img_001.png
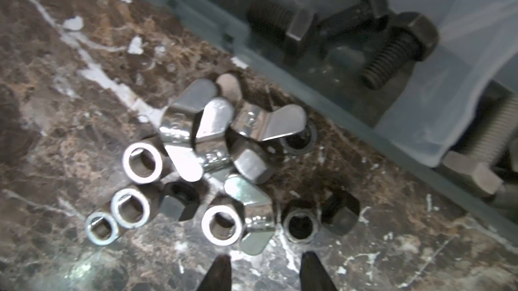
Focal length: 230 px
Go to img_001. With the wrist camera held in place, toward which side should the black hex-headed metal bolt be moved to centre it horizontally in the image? left
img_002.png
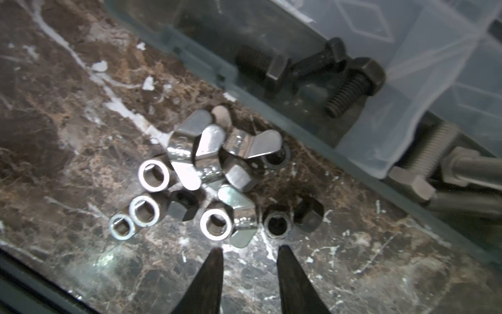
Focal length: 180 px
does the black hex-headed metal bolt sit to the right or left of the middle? right
